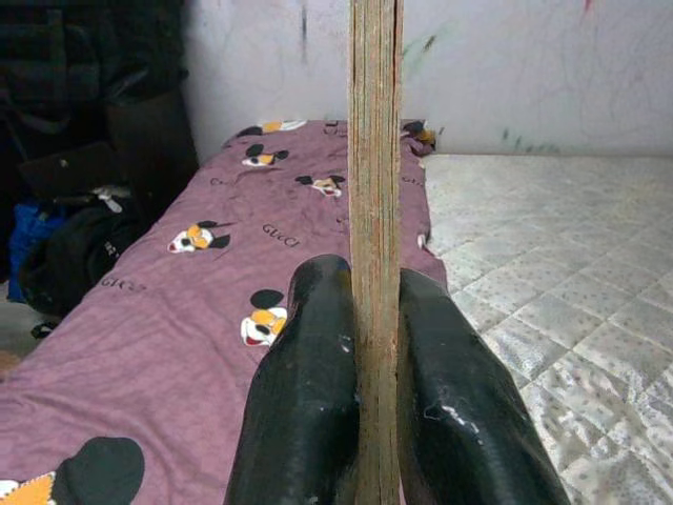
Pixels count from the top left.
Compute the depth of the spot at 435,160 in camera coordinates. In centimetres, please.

The camera is 125.4 centimetres from the spot at 435,160.

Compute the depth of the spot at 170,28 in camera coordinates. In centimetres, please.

The camera is 109.0 centimetres from the spot at 170,28.

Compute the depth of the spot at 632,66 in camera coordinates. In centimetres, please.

The camera is 112.6 centimetres from the spot at 632,66.

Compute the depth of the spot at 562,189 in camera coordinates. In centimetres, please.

The camera is 105.7 centimetres from the spot at 562,189.

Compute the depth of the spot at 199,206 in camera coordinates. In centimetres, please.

The camera is 100.9 centimetres from the spot at 199,206.

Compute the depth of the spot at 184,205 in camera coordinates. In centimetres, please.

The camera is 102.3 centimetres from the spot at 184,205.

